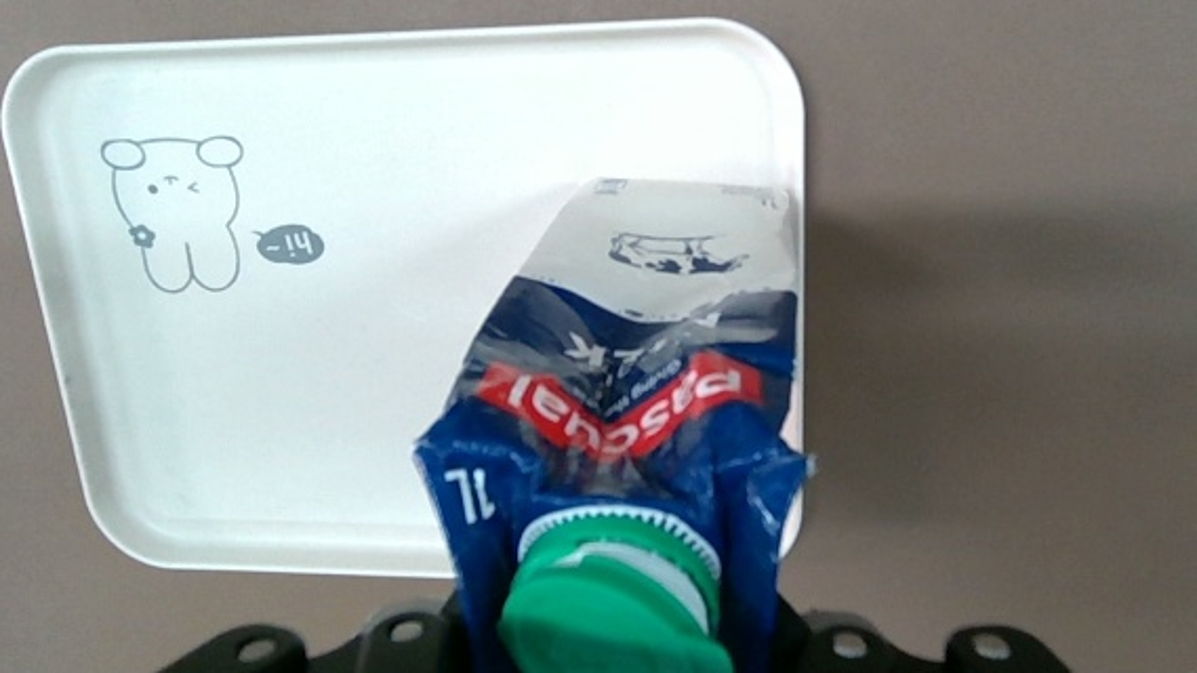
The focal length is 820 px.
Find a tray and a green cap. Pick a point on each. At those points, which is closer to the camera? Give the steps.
Tray: pixel (314, 354), depth ≈ 33.7 cm
Green cap: pixel (619, 619), depth ≈ 10.3 cm
Compare the depths: 10.3 < 33.7
Closer: green cap
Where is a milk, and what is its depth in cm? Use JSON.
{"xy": [632, 398], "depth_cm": 12.9}
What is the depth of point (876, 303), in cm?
30.9
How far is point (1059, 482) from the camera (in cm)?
31.8
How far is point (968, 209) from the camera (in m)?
0.298
